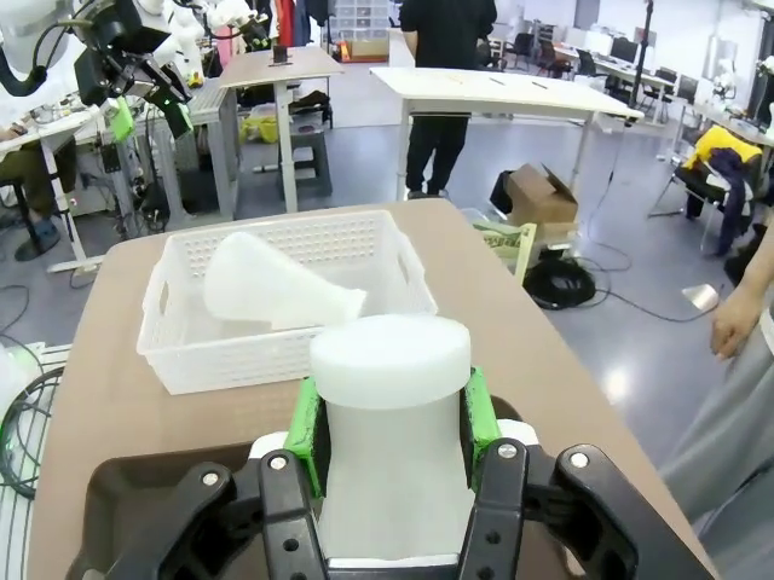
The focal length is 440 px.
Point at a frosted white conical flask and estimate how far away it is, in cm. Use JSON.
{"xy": [391, 373], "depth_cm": 11.4}
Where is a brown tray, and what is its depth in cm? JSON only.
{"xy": [127, 488], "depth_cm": 31.2}
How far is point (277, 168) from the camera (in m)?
3.17
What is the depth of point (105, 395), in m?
0.40
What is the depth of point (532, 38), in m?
5.21
